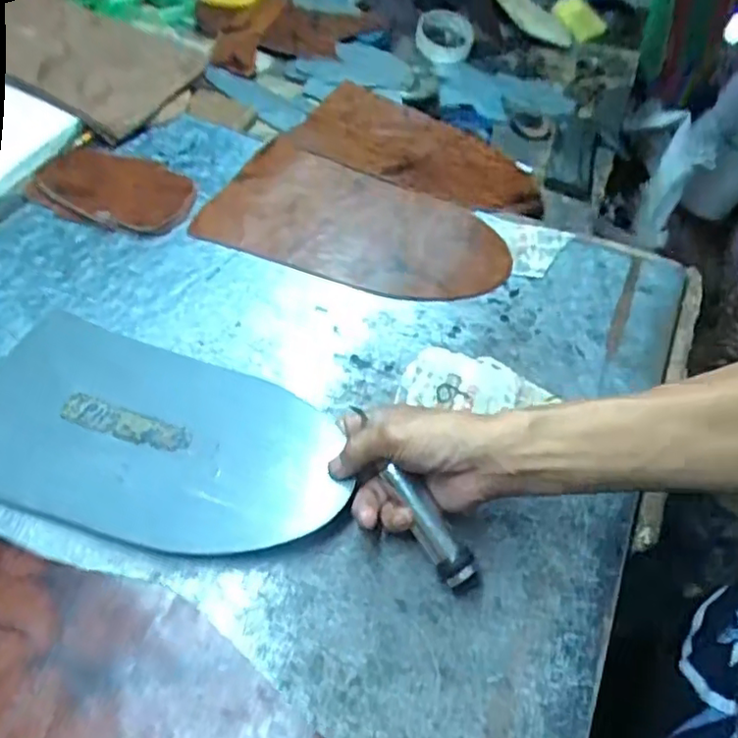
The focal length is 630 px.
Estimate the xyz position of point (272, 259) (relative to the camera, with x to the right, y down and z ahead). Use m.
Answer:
(-0.093, -0.105, 0.611)

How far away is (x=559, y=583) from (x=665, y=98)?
118.6cm

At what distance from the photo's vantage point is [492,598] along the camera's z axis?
1.438 ft

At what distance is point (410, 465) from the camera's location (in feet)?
1.38

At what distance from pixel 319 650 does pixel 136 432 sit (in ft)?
0.68

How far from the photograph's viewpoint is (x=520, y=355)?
563 mm

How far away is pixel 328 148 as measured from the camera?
72.5 centimetres

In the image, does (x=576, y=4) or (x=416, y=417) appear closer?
(x=416, y=417)

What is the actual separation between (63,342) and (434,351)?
314 mm

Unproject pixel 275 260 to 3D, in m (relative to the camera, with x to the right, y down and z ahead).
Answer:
(-0.090, -0.104, 0.611)

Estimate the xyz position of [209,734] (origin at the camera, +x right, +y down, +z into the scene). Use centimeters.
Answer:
(-9.5, 21.8, 37.9)

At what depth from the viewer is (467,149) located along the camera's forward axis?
75.0 cm

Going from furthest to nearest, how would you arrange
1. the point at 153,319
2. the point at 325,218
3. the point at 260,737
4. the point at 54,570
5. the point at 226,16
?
the point at 226,16, the point at 325,218, the point at 153,319, the point at 54,570, the point at 260,737

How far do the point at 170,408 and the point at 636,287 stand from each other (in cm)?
44.1

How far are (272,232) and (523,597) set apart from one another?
0.41 meters

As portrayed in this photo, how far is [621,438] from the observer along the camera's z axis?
391 mm

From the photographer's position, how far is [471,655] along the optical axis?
416mm

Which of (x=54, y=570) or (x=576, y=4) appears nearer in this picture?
(x=54, y=570)

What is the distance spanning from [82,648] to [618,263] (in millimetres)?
556

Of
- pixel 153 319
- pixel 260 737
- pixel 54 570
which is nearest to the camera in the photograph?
pixel 260 737

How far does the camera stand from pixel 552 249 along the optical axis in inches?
25.13

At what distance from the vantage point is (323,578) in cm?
43.8

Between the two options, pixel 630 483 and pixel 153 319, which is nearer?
pixel 630 483
